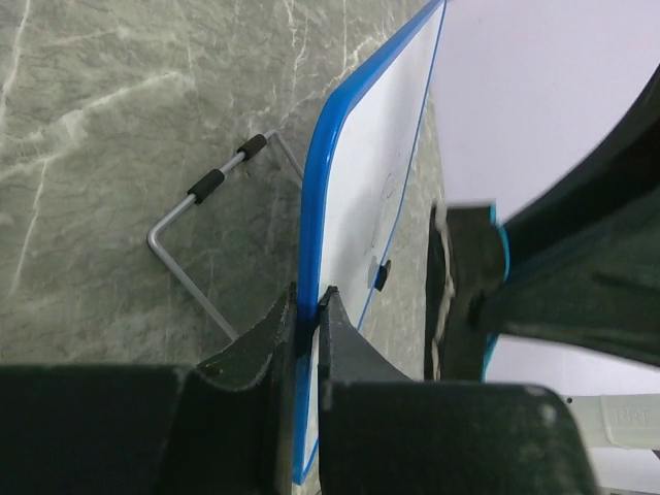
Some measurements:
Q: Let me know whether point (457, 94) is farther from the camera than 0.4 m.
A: Yes
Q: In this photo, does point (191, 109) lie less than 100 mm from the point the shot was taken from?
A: No
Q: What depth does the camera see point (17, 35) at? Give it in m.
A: About 0.173 m
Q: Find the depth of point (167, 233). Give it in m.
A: About 0.229 m
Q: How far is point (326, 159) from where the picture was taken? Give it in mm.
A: About 100 mm
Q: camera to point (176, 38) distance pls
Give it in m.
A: About 0.250 m
